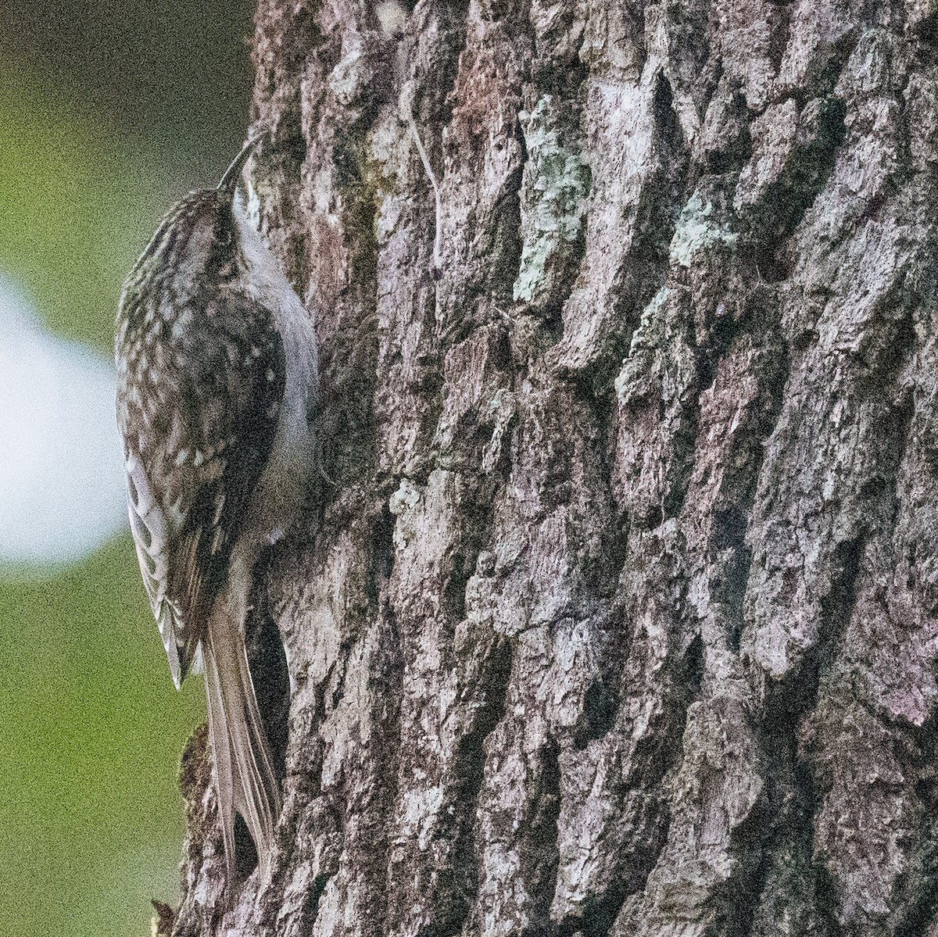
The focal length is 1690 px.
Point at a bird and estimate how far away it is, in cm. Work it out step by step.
Pixel: (216, 463)
Edges: (233, 880), (238, 154)
Apparent size = √((238 − 233)² + (880 − 154)²) = 726 px
Real size ≈ 11.8 cm
Distance = focal length × real size ÷ apparent size = 1690 × 11.8 ÷ 726 = 27.5 cm
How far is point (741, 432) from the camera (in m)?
0.196
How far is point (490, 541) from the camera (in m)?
0.212
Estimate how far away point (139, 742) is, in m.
0.321
